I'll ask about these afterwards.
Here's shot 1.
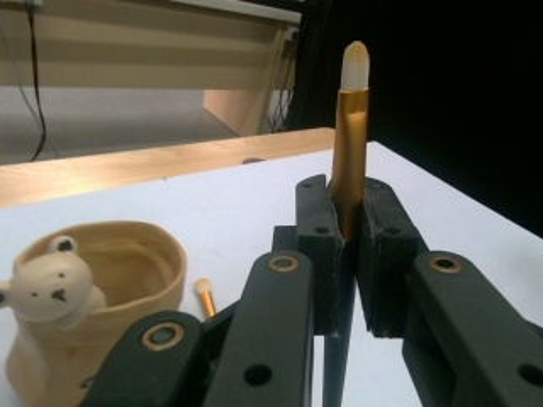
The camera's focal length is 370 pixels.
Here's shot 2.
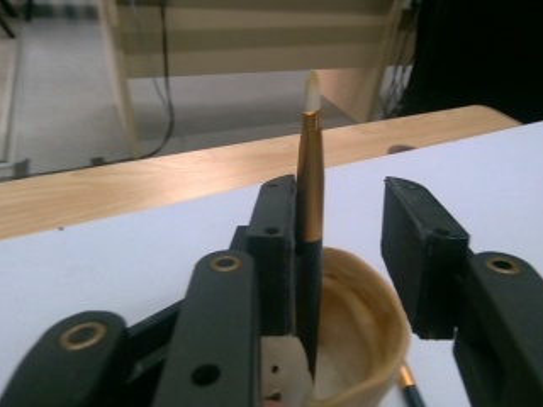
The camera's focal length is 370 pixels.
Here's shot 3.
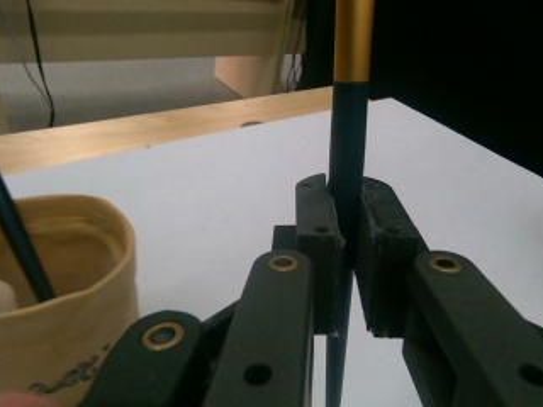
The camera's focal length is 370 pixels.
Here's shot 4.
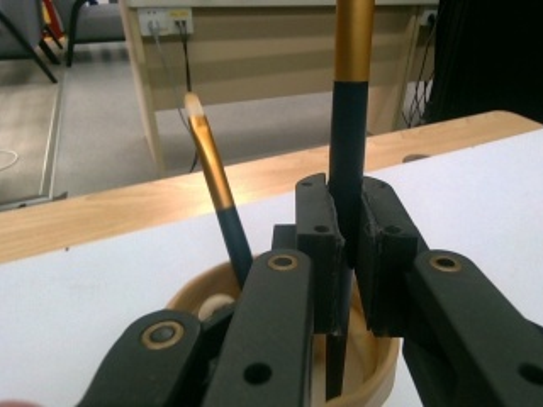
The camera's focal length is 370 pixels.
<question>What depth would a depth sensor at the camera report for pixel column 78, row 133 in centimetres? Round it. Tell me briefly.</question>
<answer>Approximately 207 centimetres.</answer>
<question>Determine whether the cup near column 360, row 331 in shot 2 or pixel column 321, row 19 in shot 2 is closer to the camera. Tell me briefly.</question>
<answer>The cup near column 360, row 331 in shot 2.</answer>
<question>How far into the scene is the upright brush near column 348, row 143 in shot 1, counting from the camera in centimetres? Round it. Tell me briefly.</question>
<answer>9 centimetres.</answer>
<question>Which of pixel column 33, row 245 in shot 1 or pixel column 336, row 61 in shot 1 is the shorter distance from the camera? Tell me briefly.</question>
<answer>Pixel column 33, row 245 in shot 1 is closer.</answer>
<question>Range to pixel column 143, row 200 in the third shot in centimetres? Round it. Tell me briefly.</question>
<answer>Somewhere near 29 centimetres.</answer>
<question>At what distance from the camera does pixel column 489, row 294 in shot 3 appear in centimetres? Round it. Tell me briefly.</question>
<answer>Around 6 centimetres.</answer>
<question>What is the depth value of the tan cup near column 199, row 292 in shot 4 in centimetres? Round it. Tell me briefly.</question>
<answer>Roughly 12 centimetres from the viewpoint.</answer>
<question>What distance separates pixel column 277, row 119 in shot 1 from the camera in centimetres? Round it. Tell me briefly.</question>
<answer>Close to 193 centimetres.</answer>
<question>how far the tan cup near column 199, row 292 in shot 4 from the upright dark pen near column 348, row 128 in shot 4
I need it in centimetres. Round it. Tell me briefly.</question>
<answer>approx 7 centimetres</answer>
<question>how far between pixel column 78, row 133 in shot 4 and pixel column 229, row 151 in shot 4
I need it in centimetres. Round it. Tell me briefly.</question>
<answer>About 88 centimetres apart.</answer>
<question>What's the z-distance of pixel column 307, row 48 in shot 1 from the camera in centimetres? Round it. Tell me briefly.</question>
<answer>It's roughly 146 centimetres from the lens.</answer>
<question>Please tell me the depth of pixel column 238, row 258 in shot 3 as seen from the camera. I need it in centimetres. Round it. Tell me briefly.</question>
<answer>Around 26 centimetres.</answer>
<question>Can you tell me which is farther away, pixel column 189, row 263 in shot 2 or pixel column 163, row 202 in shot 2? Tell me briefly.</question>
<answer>pixel column 163, row 202 in shot 2</answer>
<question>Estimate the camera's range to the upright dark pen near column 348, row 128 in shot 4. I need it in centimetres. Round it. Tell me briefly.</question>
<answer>Roughly 9 centimetres from the viewpoint.</answer>
